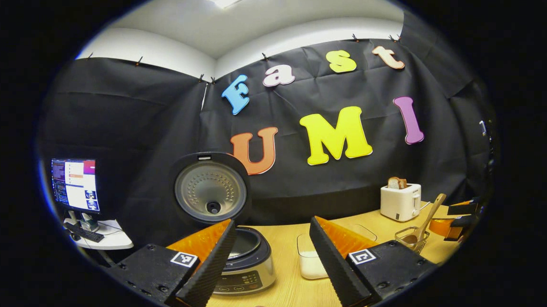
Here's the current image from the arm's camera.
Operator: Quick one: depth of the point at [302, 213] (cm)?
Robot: 71.3 centimetres
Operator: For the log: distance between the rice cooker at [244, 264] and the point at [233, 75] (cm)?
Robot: 129.4 centimetres
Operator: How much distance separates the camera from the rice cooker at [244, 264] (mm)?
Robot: 180 millimetres
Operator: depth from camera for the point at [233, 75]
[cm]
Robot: 104.3 centimetres
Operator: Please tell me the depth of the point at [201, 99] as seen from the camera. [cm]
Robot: 107.8 centimetres
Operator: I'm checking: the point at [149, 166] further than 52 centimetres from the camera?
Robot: Yep
